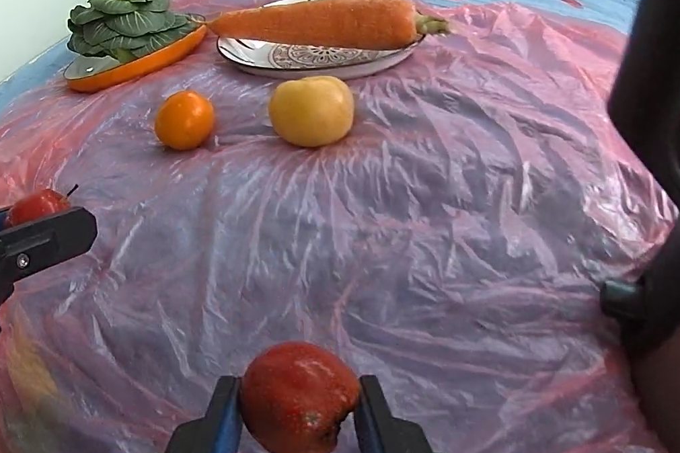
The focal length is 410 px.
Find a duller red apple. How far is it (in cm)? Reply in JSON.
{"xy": [298, 399], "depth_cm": 10.1}
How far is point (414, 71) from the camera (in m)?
0.276
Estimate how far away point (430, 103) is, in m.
0.239
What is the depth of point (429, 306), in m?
0.159
